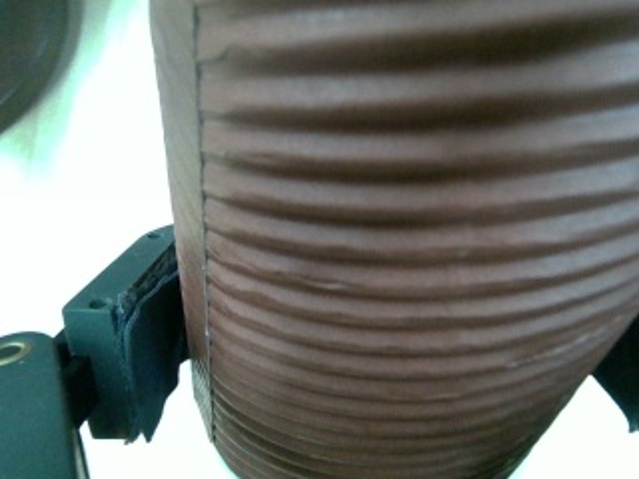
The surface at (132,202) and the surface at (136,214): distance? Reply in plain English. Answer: Just about 0.4cm.
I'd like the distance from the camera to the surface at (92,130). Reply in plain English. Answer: Looks like 15.0cm.
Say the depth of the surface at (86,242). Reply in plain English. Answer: Approximately 14.6cm.
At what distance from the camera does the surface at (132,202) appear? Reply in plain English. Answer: Roughly 14.9cm from the viewpoint.
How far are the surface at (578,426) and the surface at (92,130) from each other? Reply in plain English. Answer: 20.8cm
